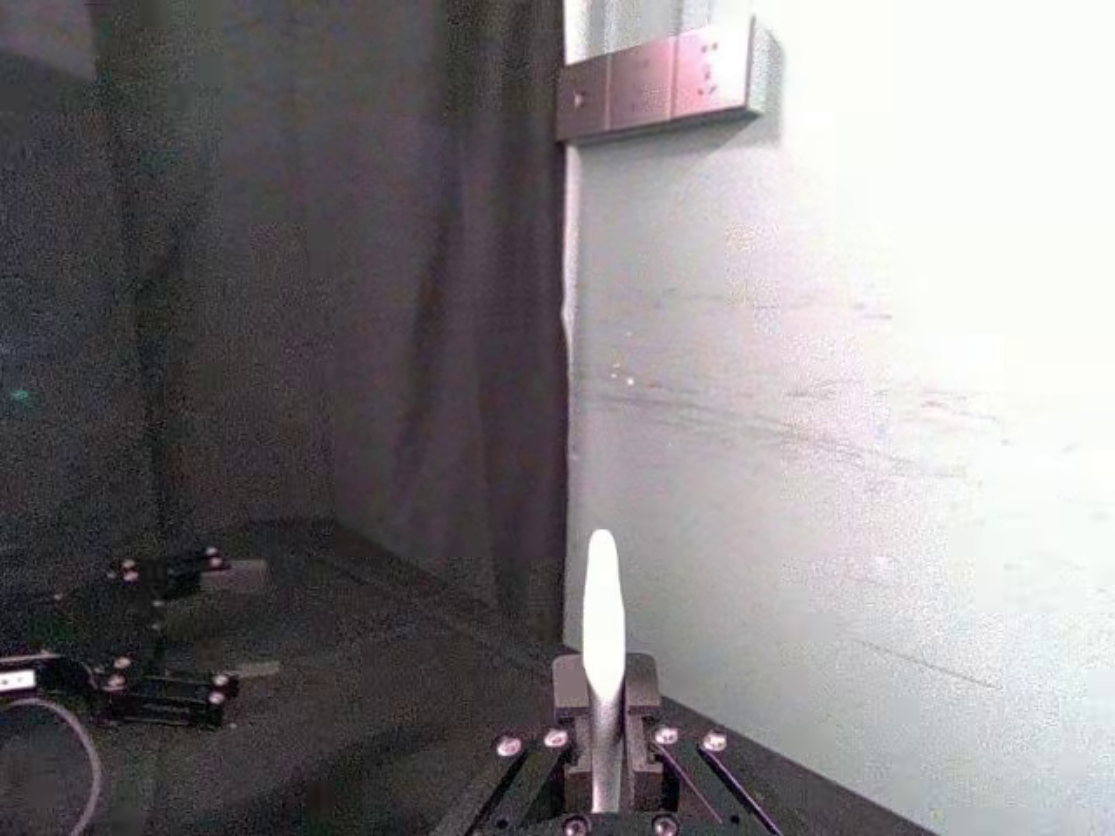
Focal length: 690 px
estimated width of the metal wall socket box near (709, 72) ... 0.093 metres
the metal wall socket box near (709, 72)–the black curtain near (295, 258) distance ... 0.499 metres
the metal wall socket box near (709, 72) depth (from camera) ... 0.705 metres
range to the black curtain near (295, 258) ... 0.791 metres
